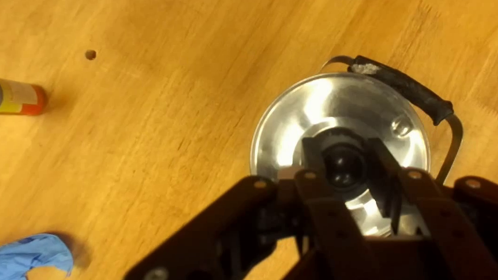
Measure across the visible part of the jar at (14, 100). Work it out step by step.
Real size ≈ 2.6 cm
Opposite edges: (14, 115), (15, 81)
Size in the image = sqrt((15 - 14)^2 + (115 - 81)^2) = 34 px
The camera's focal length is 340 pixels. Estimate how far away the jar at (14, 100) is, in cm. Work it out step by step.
Depth = focal length * real size / size in the image = 340 * 2.6 / 34 = 26.0 cm
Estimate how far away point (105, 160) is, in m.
0.302
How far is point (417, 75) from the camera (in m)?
0.297
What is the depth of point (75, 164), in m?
0.302
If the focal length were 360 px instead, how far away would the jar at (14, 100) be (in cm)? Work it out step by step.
Depth = focal length * real size / size in the image = 360 * 2.6 / 34 = 27.5 cm
